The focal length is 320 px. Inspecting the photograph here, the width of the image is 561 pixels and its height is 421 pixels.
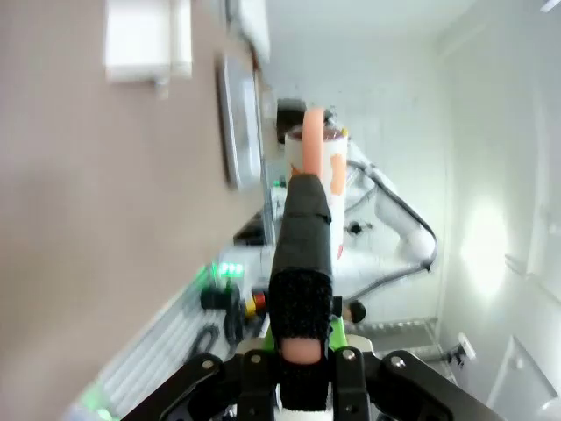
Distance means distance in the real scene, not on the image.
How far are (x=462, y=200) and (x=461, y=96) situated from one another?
4.000 feet

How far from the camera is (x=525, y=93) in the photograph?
5.994 feet

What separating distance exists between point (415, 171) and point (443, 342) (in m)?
2.309

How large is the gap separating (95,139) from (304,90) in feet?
12.635

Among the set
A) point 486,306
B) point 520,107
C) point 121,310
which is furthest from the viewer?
point 486,306

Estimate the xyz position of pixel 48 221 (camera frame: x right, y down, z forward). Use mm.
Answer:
(-213, 6, 238)

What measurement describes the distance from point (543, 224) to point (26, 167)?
2.633 meters

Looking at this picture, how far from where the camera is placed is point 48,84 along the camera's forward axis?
0.756 ft

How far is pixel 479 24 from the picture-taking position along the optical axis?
7.484ft

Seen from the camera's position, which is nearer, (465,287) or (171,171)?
(171,171)

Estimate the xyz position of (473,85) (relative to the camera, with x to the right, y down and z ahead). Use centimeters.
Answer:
(203.1, -136.3, 271.7)

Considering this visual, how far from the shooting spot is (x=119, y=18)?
1.016 ft

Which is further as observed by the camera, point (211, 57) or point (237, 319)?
point (237, 319)

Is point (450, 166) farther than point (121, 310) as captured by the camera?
Yes

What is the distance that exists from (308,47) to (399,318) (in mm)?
3867

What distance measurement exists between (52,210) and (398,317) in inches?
178.57

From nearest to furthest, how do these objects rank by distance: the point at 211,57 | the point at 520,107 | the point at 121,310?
the point at 121,310, the point at 211,57, the point at 520,107

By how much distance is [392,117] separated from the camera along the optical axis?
3.685 m

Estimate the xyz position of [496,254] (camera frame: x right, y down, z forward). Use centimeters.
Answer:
(202.5, 36.8, 248.8)

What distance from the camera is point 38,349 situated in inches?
7.95

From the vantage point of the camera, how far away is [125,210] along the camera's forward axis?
0.366 m

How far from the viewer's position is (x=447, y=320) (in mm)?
3631

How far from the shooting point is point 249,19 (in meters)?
1.123
